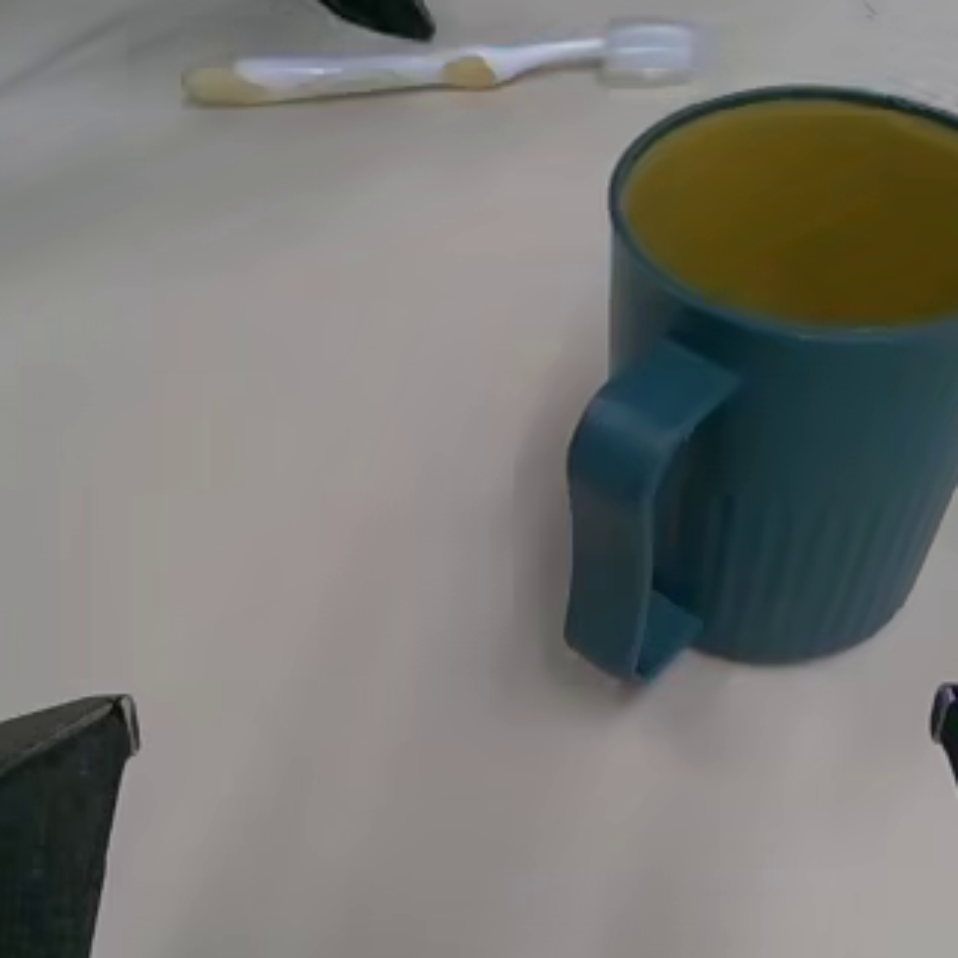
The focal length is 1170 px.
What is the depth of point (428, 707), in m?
0.25
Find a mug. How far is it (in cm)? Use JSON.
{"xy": [840, 440], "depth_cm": 19.9}
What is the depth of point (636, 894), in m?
0.23
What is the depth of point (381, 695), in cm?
25.3
